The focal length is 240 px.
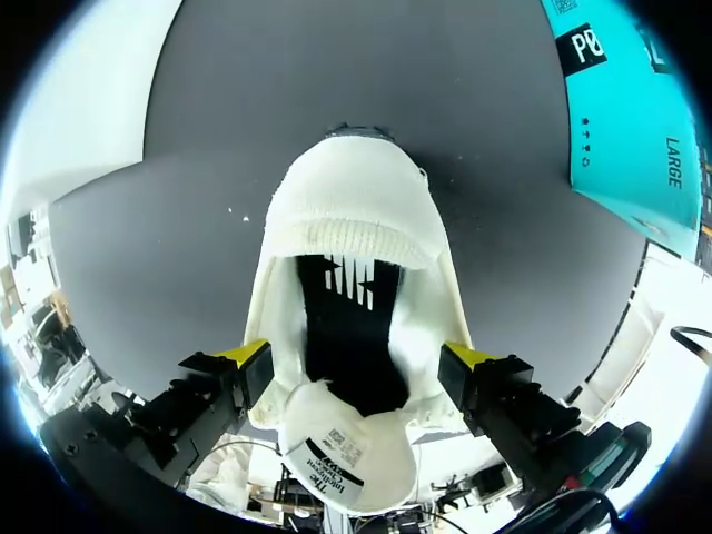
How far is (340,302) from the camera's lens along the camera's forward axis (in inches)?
5.59

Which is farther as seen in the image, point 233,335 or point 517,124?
point 233,335

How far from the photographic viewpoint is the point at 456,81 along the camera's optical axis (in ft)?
0.41

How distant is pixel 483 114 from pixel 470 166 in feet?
0.15

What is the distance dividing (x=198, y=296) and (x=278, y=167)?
13.7 cm

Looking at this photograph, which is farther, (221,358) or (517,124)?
(517,124)

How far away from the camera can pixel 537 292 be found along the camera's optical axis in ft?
0.64

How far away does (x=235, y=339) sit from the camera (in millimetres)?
197

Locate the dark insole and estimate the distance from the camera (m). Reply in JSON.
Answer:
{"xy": [347, 334], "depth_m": 0.149}

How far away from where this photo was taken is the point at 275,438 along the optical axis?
273 millimetres

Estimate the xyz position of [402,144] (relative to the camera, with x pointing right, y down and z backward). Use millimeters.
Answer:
(30, -81, -145)

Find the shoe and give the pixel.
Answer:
[349,239]

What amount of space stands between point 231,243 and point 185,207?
54mm

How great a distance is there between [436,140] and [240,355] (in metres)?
0.17

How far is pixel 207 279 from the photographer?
17.4cm

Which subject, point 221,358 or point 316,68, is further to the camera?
point 316,68

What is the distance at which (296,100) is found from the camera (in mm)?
130

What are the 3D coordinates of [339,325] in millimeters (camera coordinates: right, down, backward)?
(-12, 40, -148)

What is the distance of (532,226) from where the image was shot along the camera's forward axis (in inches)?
6.67

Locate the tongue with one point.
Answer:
(338,452)
